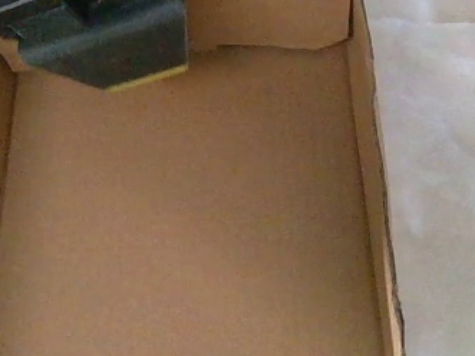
What's the approach-axis offset to the shallow tray seen at column 188, row 226 from the fingertips?
109 millimetres

Which way is the shallow tray seen at column 188, row 226 from the gripper, left or right?
left

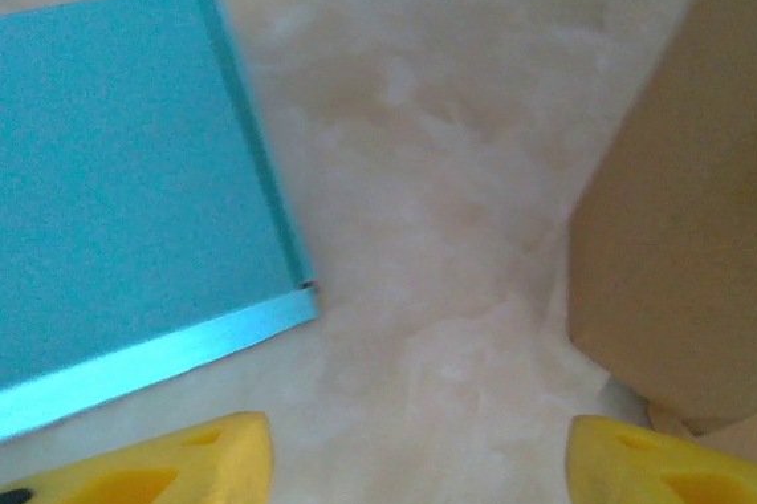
What's the approach-axis offset to the teal flat box seen at column 121, row 194 from the fingertips?
82 millimetres

Which way is the teal flat box seen at column 121, row 194 from the gripper, left or right?
left

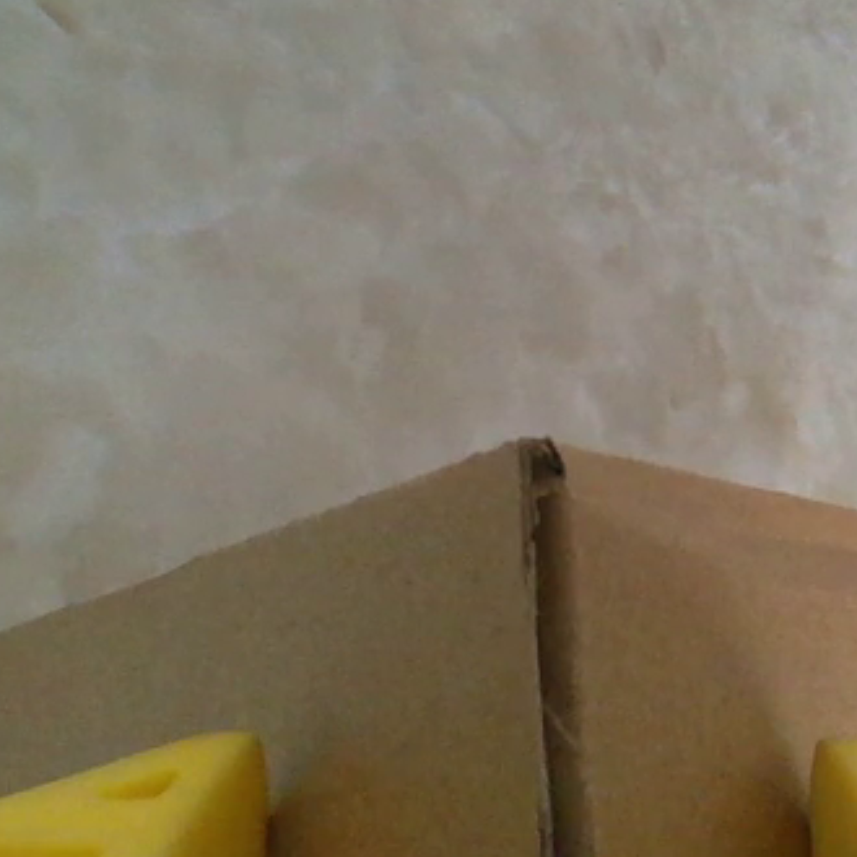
Which way is the paper box seen at column 702, row 671 from the gripper, left or right?
right

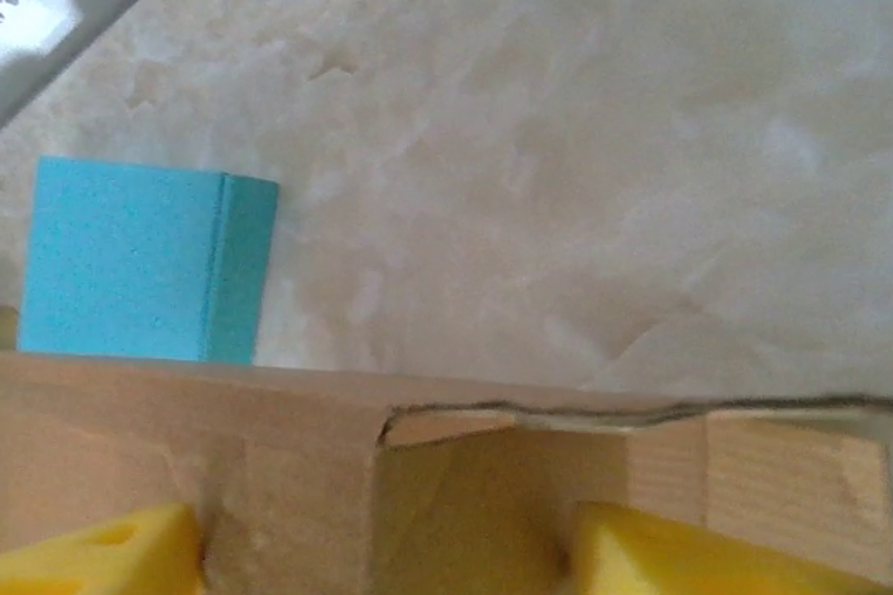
Which way is the paper box seen at column 301, row 450 from the gripper, left or right?
left

